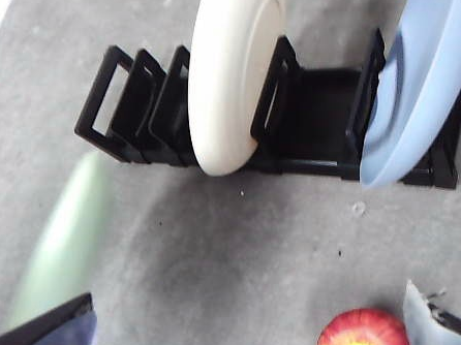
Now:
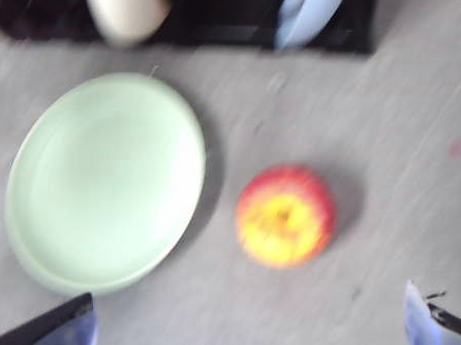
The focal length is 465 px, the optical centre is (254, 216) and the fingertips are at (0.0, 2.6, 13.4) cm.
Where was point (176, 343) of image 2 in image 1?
out of view
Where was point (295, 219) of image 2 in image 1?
out of view
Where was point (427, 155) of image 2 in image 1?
out of view
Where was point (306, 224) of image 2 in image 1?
out of view
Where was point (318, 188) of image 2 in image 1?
[399, 340]
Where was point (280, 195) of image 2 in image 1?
[361, 341]
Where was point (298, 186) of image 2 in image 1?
[379, 334]
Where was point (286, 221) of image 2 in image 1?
out of view
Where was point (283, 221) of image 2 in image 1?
out of view
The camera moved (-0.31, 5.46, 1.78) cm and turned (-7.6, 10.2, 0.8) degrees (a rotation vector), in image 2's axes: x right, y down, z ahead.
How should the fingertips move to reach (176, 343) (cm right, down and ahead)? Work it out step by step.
Match in image 1: out of view, so can't triangulate
Depth by eye ≈ 38.0 cm
Right of the camera = (x - centre x) * depth / focal length = (176 - 254) * 38.0 / 465 = -6.4 cm
Down from the camera = (y - centre y) * depth / focal length = (343 - 216) * 38.0 / 465 = 10.4 cm
Offset = (right, down, depth) - fingertips = (-6.4, 10.4, 38.0) - (0.0, 2.6, 13.4) = (-6.4, 7.8, 24.6) cm
If I closed now, would that point be between the fingertips? no
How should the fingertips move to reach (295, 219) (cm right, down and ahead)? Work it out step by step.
Match in image 1: out of view, so can't triangulate
Depth by eye ≈ 31.1 cm
Right of the camera = (x - centre x) * depth / focal length = (295 - 254) * 31.1 / 465 = 2.7 cm
Down from the camera = (y - centre y) * depth / focal length = (219 - 216) * 31.1 / 465 = 0.2 cm
Offset = (right, down, depth) - fingertips = (2.7, 0.2, 31.1) - (0.0, 2.6, 13.4) = (2.7, -2.4, 17.7) cm
If I closed now, would that point be between the fingertips? no
